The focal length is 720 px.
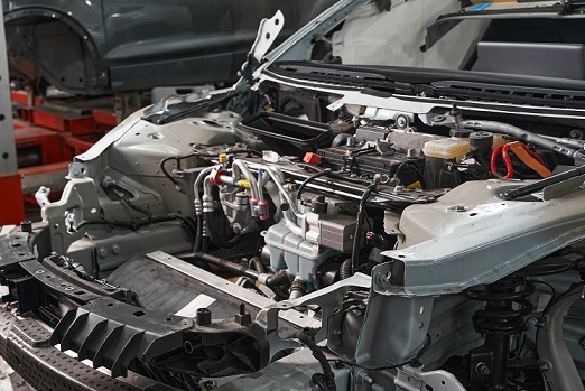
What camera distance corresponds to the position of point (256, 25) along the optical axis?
18.3ft

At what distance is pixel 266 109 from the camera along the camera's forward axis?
10.1ft

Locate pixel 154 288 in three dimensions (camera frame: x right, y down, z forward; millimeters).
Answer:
(-445, 299, 2291)

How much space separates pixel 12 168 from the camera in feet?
13.8

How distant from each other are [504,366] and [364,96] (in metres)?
1.11

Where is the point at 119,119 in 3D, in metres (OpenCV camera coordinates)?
(-1.30, -0.58, 5.39)

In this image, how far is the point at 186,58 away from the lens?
532 cm

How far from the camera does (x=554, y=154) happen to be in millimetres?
2176

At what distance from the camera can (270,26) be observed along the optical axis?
332 cm

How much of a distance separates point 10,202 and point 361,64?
2327 mm

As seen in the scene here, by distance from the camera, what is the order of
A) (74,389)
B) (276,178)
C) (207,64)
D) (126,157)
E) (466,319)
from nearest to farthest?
1. (74,389)
2. (466,319)
3. (276,178)
4. (126,157)
5. (207,64)

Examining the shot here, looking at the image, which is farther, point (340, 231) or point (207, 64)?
point (207, 64)

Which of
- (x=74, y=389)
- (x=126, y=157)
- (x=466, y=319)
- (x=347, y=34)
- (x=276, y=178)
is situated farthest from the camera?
(x=347, y=34)

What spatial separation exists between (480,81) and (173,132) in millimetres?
1142

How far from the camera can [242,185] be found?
2422 mm

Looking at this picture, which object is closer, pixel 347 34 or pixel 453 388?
pixel 453 388

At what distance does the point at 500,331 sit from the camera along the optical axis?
5.71 feet

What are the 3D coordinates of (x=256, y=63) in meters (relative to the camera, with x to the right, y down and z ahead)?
(-0.17, -0.59, 3.27)

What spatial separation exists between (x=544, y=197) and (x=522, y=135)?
51 centimetres

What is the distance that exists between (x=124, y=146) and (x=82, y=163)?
0.21 m

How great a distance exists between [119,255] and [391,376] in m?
1.30

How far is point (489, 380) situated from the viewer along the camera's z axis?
5.91 feet

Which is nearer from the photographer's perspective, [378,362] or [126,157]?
[378,362]
